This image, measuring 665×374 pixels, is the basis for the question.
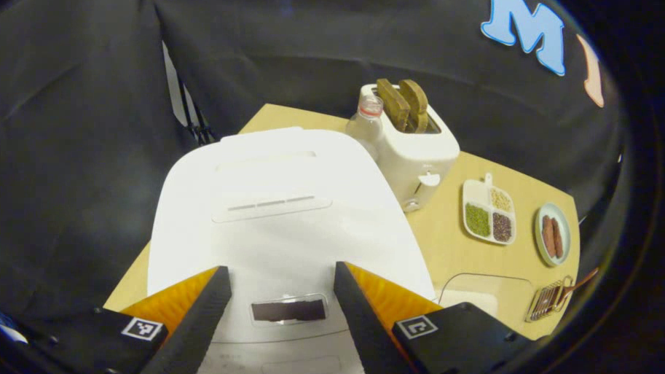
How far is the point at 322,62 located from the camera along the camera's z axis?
48.3 centimetres

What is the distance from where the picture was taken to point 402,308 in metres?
0.092

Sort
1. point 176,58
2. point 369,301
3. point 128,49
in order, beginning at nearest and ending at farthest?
point 369,301, point 128,49, point 176,58

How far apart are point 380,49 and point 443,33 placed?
16.5 centimetres

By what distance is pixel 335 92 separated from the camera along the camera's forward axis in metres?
0.549

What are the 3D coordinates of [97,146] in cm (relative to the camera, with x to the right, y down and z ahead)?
(-58.1, -10.7, 34.9)

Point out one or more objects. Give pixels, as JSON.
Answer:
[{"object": "flat button", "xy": [300, 367]}, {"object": "wire chopstick holder", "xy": [546, 300]}, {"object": "white rice cooker", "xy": [280, 219]}, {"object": "dark display", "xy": [288, 310]}]

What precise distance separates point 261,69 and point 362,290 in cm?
59.9

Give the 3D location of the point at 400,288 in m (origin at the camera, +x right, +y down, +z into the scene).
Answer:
(0.039, 0.061, 0.110)

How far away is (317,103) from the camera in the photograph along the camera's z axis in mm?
583

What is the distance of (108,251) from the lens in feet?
1.541

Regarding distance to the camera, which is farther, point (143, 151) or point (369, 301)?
point (143, 151)

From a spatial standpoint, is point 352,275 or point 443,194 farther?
point 443,194

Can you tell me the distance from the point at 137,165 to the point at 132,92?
242 mm

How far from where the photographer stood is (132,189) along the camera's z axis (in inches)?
19.65

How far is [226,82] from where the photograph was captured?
0.542 metres

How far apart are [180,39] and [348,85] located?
49.8 cm

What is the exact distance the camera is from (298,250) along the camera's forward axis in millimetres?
166
